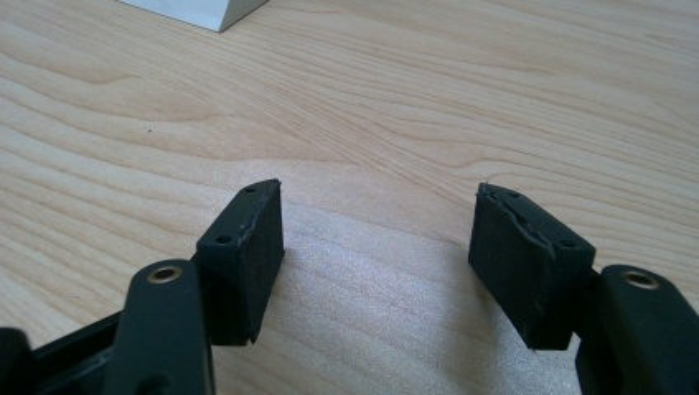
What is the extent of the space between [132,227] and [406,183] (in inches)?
3.48

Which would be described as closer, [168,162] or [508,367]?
[508,367]

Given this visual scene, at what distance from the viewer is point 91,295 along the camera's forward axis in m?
0.096

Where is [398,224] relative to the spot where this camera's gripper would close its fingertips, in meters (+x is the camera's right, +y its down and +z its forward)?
(0.007, 0.002, 0.001)

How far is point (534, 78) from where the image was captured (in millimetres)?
163

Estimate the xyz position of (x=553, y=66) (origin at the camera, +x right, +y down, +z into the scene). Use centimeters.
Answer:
(9.7, -6.2, 17.0)

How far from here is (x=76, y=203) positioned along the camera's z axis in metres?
0.115

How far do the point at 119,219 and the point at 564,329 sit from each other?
12.2 cm

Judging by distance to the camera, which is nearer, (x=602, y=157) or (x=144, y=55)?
(x=602, y=157)

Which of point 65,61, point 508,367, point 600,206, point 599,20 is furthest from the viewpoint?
point 599,20

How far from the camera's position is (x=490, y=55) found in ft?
0.572

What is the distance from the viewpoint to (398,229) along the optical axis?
0.112m

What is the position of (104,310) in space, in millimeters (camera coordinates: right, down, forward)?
(-65, 30, 94)

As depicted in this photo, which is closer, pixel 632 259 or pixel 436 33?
pixel 632 259

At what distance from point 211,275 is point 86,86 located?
0.137m

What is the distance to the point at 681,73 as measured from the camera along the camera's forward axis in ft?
0.551

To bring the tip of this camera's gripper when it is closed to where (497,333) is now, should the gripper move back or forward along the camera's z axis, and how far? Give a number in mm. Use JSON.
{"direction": "back", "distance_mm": 19}

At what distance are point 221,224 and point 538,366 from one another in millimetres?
83

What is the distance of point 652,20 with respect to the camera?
0.651 ft

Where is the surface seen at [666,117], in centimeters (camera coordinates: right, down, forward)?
(13.3, -3.3, 14.8)

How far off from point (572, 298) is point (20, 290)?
134 millimetres

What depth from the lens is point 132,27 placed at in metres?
0.183

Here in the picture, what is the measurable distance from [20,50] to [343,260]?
0.612 ft

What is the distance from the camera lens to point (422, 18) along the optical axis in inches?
7.66

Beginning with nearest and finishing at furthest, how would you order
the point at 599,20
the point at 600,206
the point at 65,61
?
the point at 600,206
the point at 65,61
the point at 599,20

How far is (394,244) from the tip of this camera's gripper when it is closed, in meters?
0.010

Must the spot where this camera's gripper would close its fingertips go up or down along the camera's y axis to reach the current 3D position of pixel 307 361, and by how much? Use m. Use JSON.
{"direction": "down", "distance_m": 0.034}
